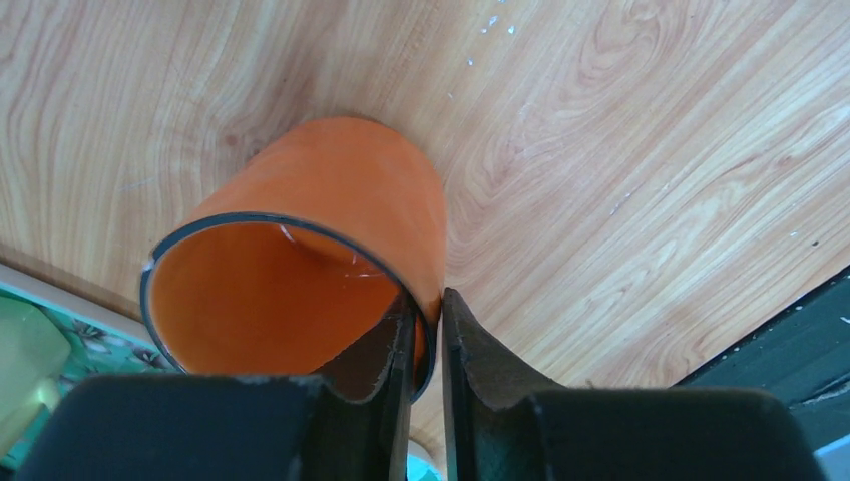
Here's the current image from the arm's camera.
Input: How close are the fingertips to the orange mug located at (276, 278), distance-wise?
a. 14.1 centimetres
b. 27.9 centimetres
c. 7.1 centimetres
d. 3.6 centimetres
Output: c.
